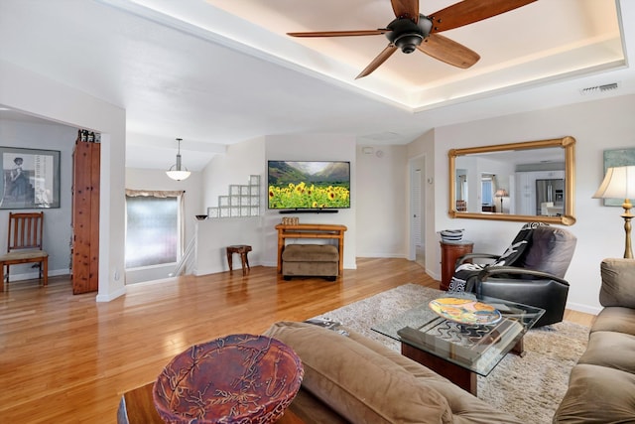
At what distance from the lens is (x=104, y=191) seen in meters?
3.60

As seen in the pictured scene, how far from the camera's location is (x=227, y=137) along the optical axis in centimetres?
580

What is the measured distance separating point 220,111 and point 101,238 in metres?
2.23

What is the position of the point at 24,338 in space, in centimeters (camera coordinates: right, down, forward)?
(-264, 114, 262)

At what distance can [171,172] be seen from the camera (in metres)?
6.17

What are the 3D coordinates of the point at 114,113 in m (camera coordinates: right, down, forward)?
(-2.63, -1.27, 3.76)

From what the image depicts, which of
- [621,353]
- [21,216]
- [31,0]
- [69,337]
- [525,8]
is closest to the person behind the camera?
[621,353]

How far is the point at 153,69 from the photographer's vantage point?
2740 millimetres

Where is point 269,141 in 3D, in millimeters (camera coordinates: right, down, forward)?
(-901, -1318, 5434)

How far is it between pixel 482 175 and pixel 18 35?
5.08m

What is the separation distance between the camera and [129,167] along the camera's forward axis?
279 inches

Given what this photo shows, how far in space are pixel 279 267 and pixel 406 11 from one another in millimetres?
3996

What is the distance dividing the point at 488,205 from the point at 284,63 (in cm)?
332

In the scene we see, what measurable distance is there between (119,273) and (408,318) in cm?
368

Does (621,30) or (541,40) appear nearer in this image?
(621,30)

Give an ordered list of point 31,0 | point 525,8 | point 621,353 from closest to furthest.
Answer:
point 621,353 → point 31,0 → point 525,8

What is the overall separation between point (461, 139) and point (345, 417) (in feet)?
14.6

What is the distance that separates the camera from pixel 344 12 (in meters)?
2.29

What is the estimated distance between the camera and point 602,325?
1.84 metres

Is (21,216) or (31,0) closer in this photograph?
(31,0)

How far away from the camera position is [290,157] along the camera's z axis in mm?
5406

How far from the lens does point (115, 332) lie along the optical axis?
276 cm

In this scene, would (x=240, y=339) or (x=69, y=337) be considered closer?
(x=240, y=339)
